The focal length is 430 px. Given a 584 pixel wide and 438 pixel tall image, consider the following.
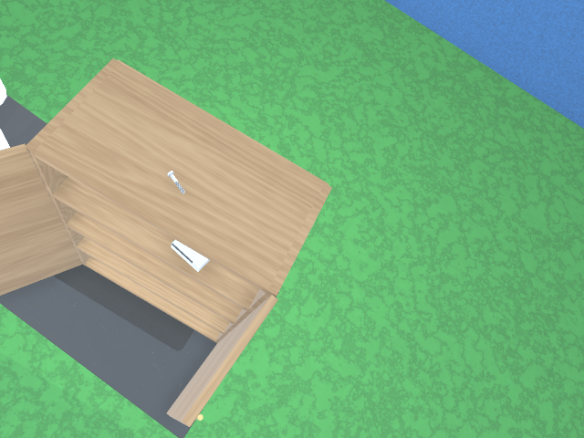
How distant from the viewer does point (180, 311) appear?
1.259 m

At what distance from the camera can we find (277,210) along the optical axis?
30.32 inches

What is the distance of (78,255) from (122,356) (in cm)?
30.8

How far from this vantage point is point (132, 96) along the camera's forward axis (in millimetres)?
773

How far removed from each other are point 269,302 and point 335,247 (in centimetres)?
180.1

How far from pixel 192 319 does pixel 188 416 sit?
26.61 inches

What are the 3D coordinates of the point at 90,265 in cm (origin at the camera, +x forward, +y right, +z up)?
(123.2, -59.0, -13.5)

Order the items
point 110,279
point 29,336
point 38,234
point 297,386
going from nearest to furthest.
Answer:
point 38,234, point 110,279, point 29,336, point 297,386

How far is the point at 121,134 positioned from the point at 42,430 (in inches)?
63.50

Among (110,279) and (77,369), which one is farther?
(77,369)

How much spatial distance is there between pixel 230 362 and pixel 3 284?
2.618 ft

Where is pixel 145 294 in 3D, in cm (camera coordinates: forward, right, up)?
(124.8, -43.1, -22.1)

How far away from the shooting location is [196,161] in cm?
76.0

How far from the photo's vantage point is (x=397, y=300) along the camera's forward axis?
2.466 metres

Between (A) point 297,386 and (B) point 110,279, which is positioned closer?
(B) point 110,279

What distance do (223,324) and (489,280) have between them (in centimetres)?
208.7

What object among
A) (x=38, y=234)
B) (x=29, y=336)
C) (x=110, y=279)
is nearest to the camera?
(x=38, y=234)

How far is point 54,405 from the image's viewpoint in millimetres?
1780

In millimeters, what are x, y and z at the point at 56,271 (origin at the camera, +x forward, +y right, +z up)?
(1187, -670, -149)

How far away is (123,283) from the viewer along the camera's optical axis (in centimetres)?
124.1

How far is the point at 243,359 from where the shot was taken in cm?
209.0

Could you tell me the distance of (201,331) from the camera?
125.5cm

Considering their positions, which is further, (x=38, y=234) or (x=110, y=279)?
(x=110, y=279)
